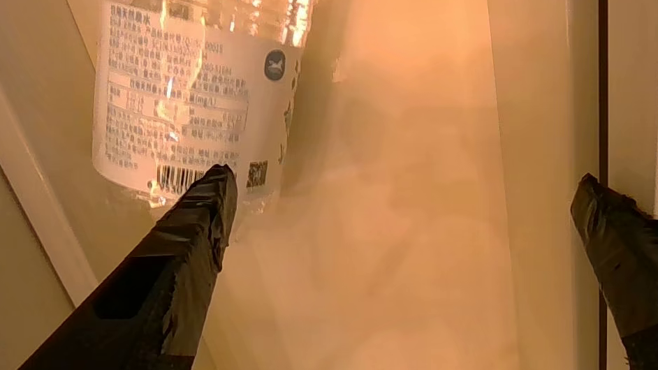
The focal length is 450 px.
| depth at pixel (135, 118) | 15 cm |
| distant one of pixel (258, 334), the bottle @ (196, 77) | Pixel (258, 334) |
| measured depth of pixel (72, 276) | 17 cm |
| pixel (202, 54) distance to camera | 14 cm |
| measured depth of pixel (618, 201) | 10 cm |
